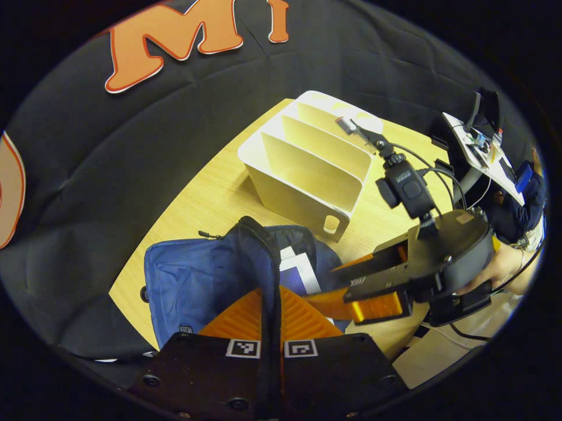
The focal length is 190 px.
how far apart the point at x=356, y=211 and the point at x=356, y=148
Use inches. around 7.0 inches
Camera-to-point at x=376, y=100 range in inches? around 34.2 inches
How much farther off is the point at x=400, y=232 than the point at x=331, y=330 in inches? around 12.8 inches
I'd like the distance from the camera to the point at x=356, y=211. Use inches. around 17.7 inches
